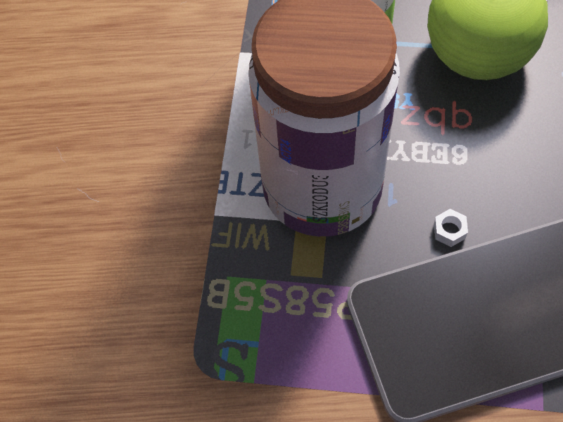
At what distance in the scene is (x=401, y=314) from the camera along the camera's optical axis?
424mm

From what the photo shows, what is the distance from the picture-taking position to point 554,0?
1.706 ft

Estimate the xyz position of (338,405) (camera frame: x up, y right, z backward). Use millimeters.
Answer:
(-95, 28, -413)

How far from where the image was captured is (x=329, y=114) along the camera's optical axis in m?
0.347

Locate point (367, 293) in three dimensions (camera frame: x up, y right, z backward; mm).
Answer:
(-42, 44, -430)

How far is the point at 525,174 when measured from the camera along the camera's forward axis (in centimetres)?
46.6

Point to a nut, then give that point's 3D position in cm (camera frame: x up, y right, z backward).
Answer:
[451,219], at (-0.4, 9.1, -45.1)

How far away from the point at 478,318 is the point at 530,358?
0.031 m

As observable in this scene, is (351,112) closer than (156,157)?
Yes

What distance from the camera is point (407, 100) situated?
491mm

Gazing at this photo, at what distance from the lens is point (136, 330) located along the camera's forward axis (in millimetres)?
434

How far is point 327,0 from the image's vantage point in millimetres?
361

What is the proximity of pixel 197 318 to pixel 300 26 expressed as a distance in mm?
165

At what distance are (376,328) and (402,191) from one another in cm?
8.4

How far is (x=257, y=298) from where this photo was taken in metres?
0.440

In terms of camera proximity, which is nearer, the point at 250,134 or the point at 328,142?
the point at 328,142

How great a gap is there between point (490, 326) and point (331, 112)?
0.488 ft

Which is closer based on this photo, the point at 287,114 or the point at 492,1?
the point at 287,114
